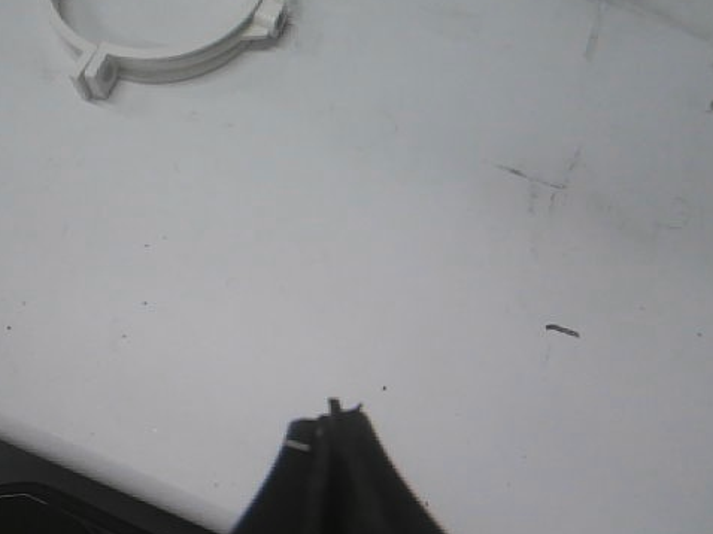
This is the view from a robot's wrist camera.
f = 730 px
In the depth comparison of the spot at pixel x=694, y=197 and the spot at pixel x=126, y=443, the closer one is the spot at pixel x=126, y=443.
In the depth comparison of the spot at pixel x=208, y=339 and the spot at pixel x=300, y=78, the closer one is the spot at pixel x=208, y=339.
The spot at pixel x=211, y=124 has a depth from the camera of 37.5cm.
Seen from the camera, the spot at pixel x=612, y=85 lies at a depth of 39.4cm.
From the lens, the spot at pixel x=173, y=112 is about 37.6cm away.
